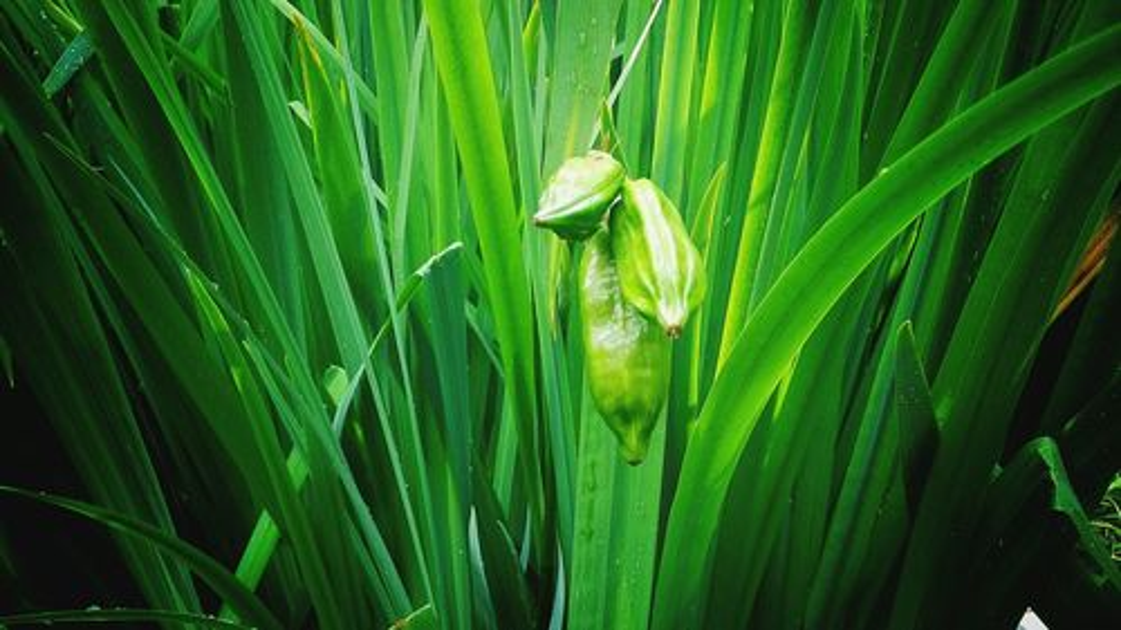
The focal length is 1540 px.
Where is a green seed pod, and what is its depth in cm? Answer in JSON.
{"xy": [622, 355], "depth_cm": 35.0}
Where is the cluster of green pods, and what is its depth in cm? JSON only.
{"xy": [626, 288], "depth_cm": 35.2}
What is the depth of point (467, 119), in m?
0.392
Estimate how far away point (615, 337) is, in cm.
35.3
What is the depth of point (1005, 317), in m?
0.418
